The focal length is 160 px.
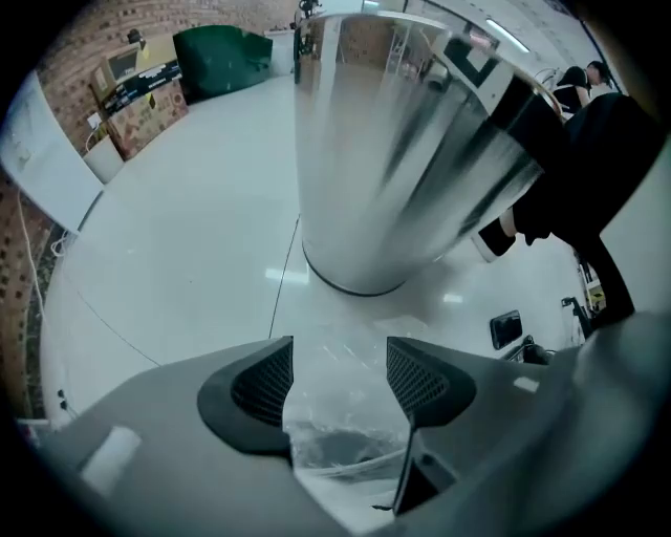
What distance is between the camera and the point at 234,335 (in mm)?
227

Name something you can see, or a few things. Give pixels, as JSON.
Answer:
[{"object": "bag", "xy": [341, 430]}]

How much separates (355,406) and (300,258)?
0.287 metres

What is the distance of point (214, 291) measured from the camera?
249 mm

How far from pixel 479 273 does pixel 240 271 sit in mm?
592

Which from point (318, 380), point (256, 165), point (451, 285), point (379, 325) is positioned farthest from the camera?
point (256, 165)

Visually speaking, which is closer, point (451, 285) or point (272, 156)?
point (451, 285)

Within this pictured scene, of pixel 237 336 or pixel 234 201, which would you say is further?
pixel 234 201

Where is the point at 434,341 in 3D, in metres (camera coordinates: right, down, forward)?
(0.196, 0.159, 0.275)

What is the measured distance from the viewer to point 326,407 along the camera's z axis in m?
0.210

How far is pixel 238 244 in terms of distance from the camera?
0.293 m

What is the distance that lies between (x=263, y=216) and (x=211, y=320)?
23.8cm

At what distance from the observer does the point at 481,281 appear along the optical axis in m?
0.350

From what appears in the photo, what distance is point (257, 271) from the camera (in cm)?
27.7

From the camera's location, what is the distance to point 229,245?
28.9cm

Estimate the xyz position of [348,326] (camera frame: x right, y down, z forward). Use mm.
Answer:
(18, 110, 264)

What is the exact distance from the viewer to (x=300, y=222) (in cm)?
33.2

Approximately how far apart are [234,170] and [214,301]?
0.386 meters
